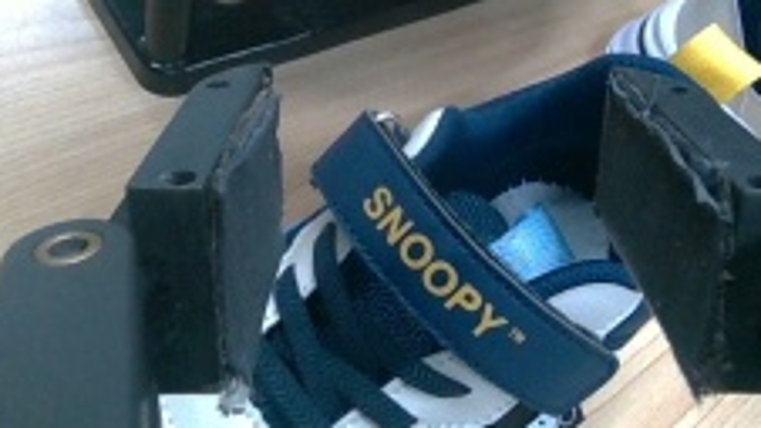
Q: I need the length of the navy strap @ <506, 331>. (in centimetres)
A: around 8.1 centimetres
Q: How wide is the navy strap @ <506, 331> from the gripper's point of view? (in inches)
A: around 0.8 inches
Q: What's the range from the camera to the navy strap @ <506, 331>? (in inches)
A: around 6.0 inches
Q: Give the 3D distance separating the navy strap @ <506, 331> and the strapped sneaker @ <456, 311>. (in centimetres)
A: around 1.1 centimetres
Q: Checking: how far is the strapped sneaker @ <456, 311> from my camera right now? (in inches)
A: around 6.0 inches
